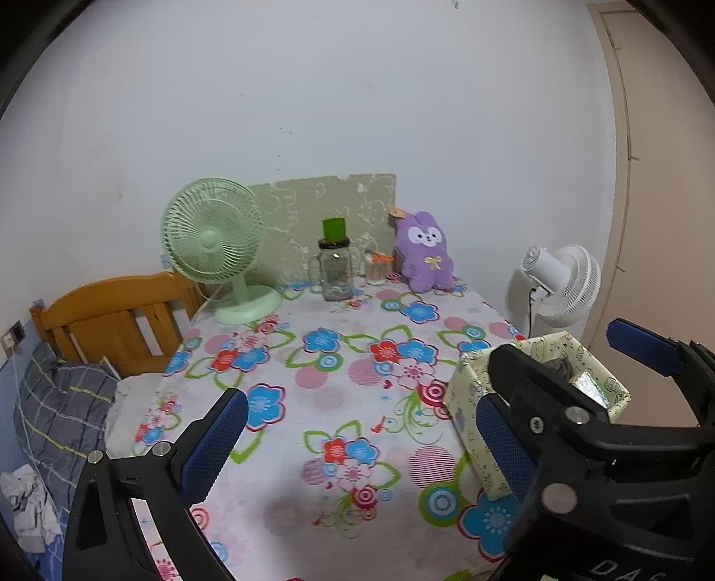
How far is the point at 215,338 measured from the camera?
533 millimetres

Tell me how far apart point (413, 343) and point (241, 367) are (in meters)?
0.31

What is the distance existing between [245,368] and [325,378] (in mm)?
148

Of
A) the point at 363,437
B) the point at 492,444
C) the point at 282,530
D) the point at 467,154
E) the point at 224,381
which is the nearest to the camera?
the point at 492,444

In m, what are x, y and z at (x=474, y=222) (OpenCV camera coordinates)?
(0.353, -0.277, 0.768)

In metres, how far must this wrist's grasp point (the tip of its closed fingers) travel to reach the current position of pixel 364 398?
0.27

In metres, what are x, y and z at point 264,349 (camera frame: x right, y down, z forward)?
(-0.183, 0.070, 0.499)

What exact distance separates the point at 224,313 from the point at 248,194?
0.953 feet

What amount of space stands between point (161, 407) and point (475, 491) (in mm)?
478

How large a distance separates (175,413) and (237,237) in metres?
0.33

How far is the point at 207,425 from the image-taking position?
8.2cm

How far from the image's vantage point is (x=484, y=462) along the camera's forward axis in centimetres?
23.7

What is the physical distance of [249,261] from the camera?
1.673 feet

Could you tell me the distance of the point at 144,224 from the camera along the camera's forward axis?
57.0cm

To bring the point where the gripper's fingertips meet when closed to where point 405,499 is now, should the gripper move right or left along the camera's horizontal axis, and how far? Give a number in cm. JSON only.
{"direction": "right", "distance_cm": 4.8}

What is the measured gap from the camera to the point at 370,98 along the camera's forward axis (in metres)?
0.55

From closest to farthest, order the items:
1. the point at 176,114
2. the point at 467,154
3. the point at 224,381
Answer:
1. the point at 224,381
2. the point at 176,114
3. the point at 467,154

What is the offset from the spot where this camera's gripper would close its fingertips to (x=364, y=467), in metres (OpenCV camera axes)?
(0.005, 0.146, 0.154)

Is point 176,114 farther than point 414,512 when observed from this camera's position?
Yes

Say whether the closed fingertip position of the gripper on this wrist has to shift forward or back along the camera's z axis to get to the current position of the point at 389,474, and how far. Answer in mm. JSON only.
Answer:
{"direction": "forward", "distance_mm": 145}

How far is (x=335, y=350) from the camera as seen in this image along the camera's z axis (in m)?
0.49

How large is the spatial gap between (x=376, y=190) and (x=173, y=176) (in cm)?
55.7

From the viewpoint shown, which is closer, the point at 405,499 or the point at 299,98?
the point at 405,499

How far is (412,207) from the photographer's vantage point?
716 mm

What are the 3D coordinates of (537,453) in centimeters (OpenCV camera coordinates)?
(5.2, 4.2, 6.1)

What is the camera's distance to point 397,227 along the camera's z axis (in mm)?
699

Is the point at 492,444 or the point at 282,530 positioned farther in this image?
the point at 282,530
